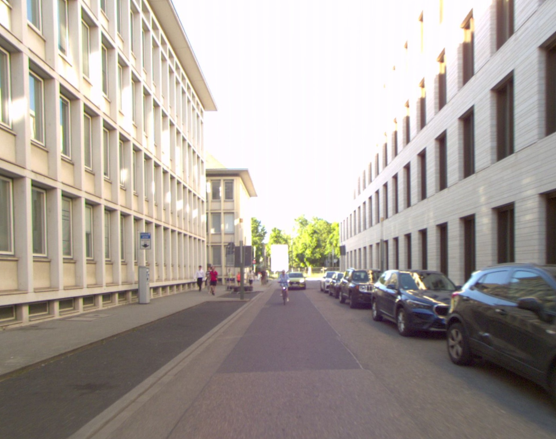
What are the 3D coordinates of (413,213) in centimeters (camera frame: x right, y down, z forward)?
(760, -27, 2040)

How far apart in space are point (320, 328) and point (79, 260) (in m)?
8.40

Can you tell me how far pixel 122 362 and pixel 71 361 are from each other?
0.99 m

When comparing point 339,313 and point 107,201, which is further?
point 107,201

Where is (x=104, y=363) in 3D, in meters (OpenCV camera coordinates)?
(-3.24, 2.70, 6.73)

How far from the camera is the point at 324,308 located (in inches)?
621

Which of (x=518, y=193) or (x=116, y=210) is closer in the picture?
(x=518, y=193)

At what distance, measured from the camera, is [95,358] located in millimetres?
7184

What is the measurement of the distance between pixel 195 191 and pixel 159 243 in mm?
8303

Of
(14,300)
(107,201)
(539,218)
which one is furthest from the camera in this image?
(107,201)

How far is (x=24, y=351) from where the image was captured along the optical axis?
7368 mm

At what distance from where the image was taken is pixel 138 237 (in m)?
16.5

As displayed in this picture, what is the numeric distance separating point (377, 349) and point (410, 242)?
15.5 m

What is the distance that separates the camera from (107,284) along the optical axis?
14324mm

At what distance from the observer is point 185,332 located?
10092 mm

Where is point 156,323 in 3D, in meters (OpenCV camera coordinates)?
(-3.83, 3.29, 11.47)

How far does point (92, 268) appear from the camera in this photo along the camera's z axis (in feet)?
44.0

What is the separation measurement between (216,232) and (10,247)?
28319 mm

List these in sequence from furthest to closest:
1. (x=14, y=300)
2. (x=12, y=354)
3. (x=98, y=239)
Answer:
(x=98, y=239) > (x=14, y=300) > (x=12, y=354)

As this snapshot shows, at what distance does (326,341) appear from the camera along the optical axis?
845 cm

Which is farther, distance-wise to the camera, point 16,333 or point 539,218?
point 539,218

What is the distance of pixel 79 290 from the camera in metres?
12.1

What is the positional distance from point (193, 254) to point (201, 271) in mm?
1646
